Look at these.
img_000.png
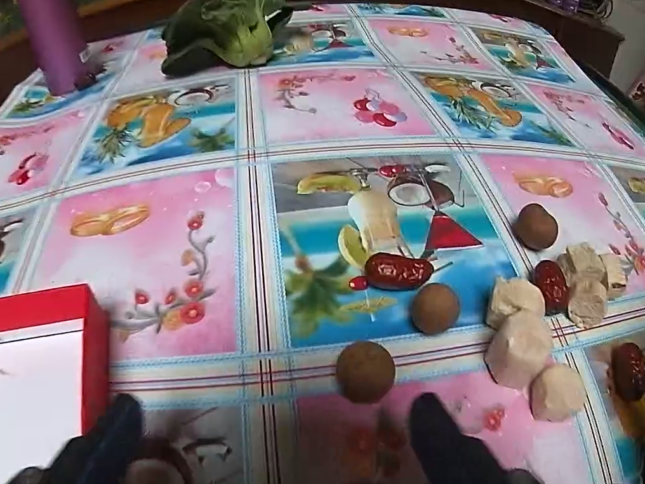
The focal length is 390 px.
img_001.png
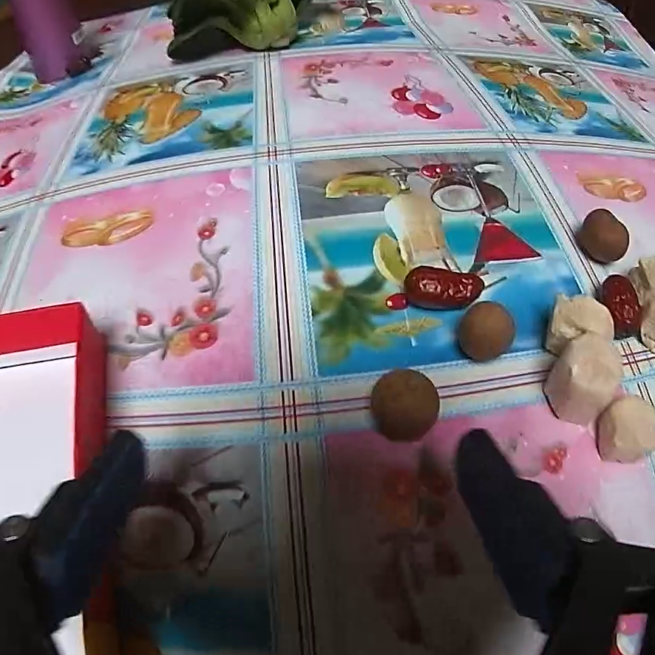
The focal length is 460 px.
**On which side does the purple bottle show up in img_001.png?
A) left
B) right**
A

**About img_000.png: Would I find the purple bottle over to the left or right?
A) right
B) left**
B

